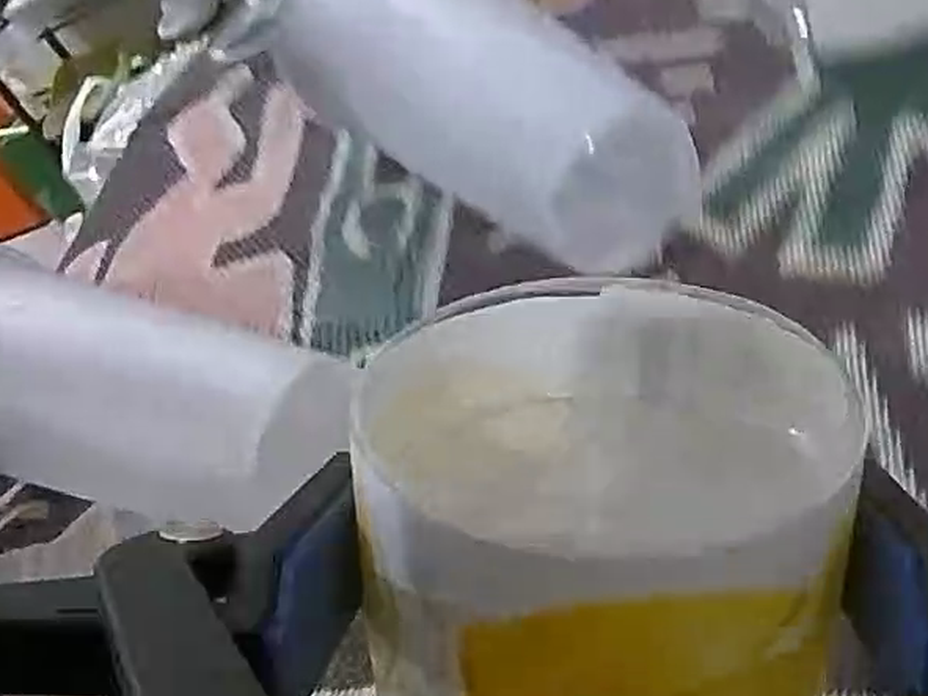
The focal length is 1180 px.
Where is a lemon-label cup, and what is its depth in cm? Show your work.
Position in the image: (605, 483)
Endpoints: (361, 542), (847, 542)
Apparent size = 847 - 361 = 486 px
True size ≈ 4.9 cm
Depth = focal length * true size / apparent size = 1180 * 4.9 / 486 = 11.9 cm
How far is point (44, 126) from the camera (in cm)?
206.6
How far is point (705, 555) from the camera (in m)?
0.10
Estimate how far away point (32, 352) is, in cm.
33.2
